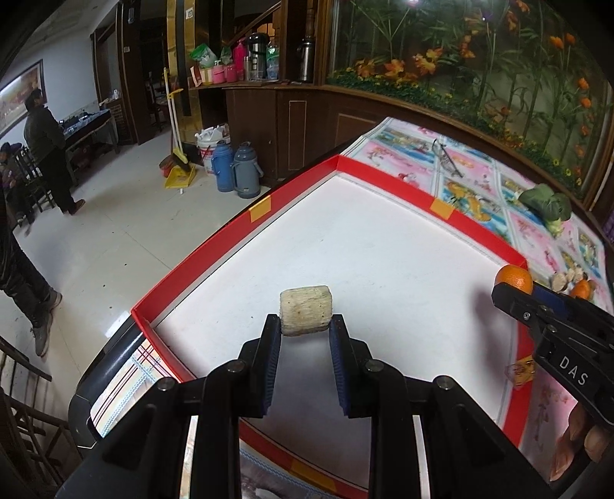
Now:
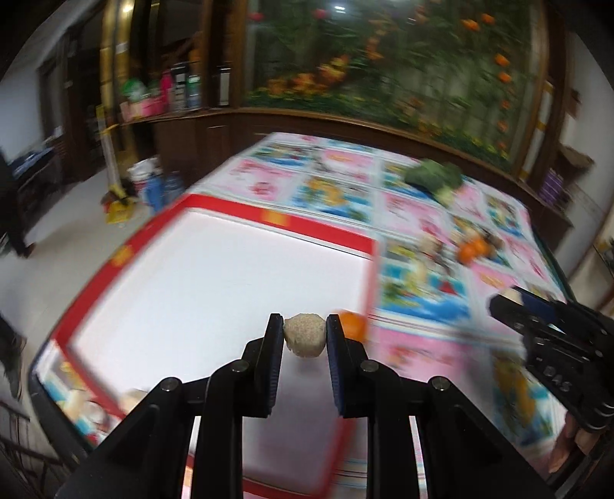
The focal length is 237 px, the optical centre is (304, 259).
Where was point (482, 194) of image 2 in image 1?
[576, 227]
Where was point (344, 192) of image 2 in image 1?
[481, 205]
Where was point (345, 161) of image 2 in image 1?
[468, 167]
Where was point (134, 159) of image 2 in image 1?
[199, 125]
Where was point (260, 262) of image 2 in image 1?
[447, 286]
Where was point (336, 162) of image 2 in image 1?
[461, 166]
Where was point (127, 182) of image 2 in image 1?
[191, 148]
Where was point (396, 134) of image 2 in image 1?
[484, 140]
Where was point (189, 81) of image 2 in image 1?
[268, 51]
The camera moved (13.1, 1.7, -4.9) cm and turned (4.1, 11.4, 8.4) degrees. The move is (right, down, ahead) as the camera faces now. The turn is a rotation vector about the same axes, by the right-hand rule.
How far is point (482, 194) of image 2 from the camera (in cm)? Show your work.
Match in image 1: (576, 227)
Lens distortion: too large to triangulate
Estimated depth ≈ 44.0 cm
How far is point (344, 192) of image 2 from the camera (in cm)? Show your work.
Match in image 1: (481, 205)
Lens distortion: too large to triangulate
Estimated depth ≈ 37.9 cm
